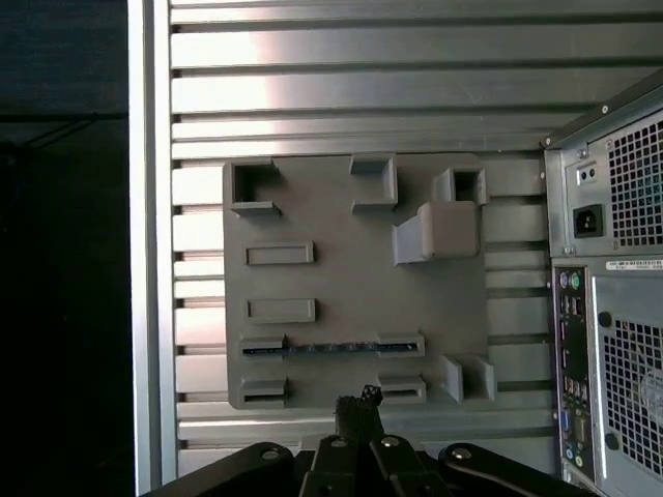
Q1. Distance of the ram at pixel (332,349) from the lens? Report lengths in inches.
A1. about 12.9 inches

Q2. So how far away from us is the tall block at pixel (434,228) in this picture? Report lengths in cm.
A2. about 20.5 centimetres

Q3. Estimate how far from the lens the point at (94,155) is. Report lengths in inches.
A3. about 47.0 inches

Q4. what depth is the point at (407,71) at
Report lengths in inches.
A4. about 14.0 inches

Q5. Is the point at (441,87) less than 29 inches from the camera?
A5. yes

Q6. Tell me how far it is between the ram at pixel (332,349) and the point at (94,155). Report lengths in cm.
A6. about 116.6 centimetres

